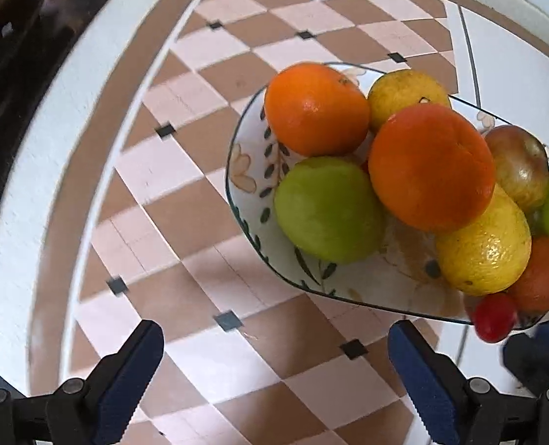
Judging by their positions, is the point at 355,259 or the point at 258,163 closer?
the point at 355,259

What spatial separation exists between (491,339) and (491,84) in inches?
9.47

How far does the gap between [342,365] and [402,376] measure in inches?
3.53

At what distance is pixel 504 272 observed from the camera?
0.124 m

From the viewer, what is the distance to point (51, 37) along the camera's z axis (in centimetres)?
24.6

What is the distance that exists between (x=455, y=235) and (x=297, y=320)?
107 millimetres

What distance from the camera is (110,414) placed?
0.204 ft

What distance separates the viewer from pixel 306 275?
0.165 m

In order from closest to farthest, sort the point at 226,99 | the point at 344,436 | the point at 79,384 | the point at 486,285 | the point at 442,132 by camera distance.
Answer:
1. the point at 79,384
2. the point at 442,132
3. the point at 486,285
4. the point at 344,436
5. the point at 226,99

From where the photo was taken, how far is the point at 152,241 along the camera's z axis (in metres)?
0.195

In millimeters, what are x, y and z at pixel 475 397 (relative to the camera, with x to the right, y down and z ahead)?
(55, 47, 58)

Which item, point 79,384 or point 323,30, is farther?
point 323,30

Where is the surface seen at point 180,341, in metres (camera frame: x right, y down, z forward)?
(-0.062, 0.078, 0.181)

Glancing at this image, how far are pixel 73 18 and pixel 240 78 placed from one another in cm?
27.1

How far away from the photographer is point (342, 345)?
7.02 inches

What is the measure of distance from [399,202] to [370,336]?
0.331 feet

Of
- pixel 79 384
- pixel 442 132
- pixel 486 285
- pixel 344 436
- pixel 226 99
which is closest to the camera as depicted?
pixel 79 384

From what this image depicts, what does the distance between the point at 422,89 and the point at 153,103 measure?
0.197 m

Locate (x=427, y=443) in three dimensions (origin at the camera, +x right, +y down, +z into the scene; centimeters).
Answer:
(11.6, 16.4, 15.9)

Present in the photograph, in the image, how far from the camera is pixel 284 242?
0.175 m

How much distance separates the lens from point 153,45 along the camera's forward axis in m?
0.232

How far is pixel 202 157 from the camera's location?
20.6 cm

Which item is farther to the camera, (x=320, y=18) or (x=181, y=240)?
(x=320, y=18)
